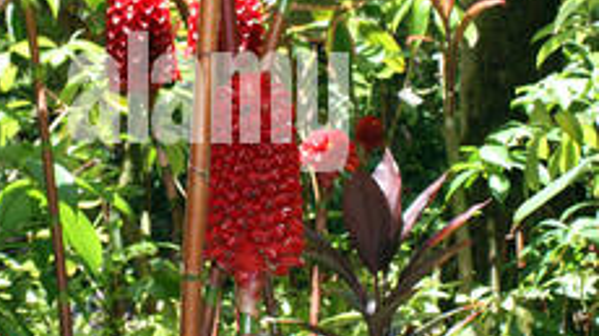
The distance from the camera to the drooping red inflorescence seen at (253, 181) is 1.91 meters.
Seen from the camera, the point at (272, 253) lies at a depth of 1.91 meters.
Straight-line distance, the drooping red inflorescence seen at (253, 181) to the point at (248, 222): 0.05 meters.
The estimated depth of the point at (149, 48) from the camera is 2.65 meters.
The depth of the point at (235, 243) is 1.90 meters.
The point at (248, 222) lies at roughly 1.90 meters from the camera.
